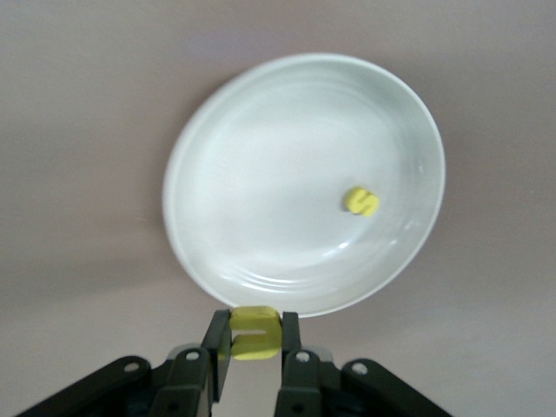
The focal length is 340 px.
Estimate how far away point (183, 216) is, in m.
0.229
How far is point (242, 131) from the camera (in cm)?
22.0
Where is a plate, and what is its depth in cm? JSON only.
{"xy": [307, 128], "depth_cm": 22.8}
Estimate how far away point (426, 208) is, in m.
0.254
